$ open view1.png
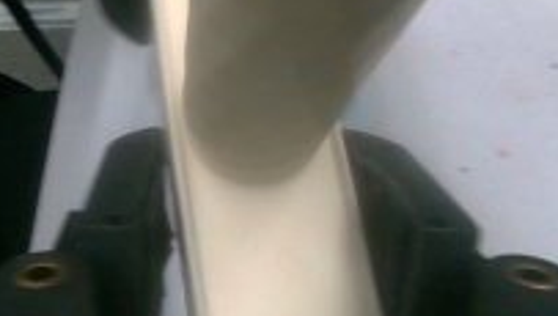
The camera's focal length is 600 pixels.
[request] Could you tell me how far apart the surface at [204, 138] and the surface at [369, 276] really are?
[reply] roughly 3.3 centimetres
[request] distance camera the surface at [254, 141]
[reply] roughly 9.0 centimetres
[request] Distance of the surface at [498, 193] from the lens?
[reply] roughly 23.5 centimetres
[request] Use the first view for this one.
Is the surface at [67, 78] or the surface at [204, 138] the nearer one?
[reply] the surface at [204, 138]
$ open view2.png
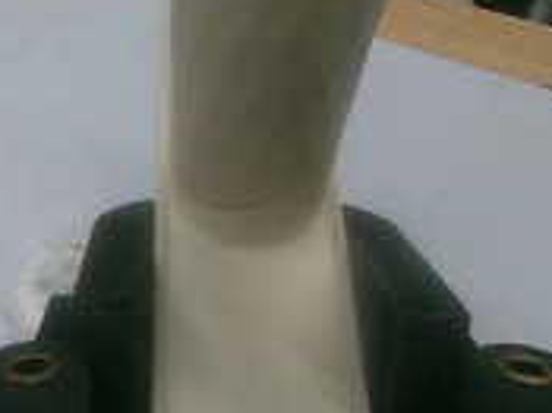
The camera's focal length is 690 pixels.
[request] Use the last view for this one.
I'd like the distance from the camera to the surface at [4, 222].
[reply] roughly 28.0 centimetres
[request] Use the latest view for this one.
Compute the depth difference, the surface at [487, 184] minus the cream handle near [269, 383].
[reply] roughly 23.4 centimetres
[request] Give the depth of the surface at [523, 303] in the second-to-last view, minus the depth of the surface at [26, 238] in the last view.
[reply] -20.5 centimetres
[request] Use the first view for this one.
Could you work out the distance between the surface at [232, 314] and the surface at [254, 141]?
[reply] roughly 2.5 centimetres
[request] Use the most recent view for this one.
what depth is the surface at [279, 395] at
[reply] roughly 8.1 centimetres
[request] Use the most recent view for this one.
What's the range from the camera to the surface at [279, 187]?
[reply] roughly 9.5 centimetres
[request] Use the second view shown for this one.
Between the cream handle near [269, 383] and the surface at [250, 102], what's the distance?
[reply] roughly 3.4 centimetres
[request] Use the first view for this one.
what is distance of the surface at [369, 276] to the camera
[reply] roughly 9.0 centimetres
